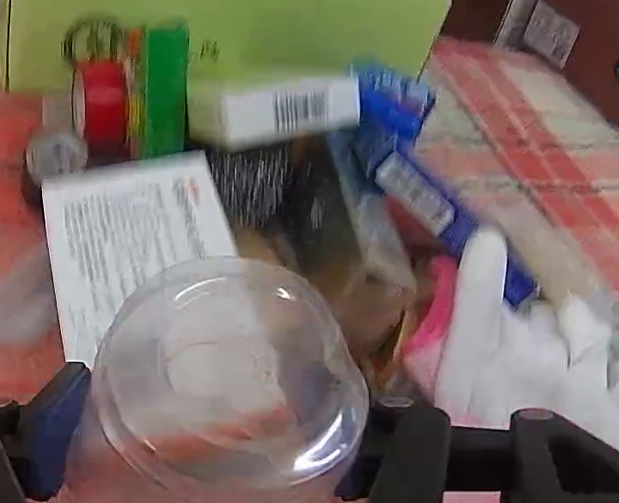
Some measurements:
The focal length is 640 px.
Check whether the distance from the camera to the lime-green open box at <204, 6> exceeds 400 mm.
no

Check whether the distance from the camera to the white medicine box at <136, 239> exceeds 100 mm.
yes

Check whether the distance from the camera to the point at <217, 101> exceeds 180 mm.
yes

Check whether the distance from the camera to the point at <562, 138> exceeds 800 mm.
no

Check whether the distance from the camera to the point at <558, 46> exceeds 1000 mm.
no

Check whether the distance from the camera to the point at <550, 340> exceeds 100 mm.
yes

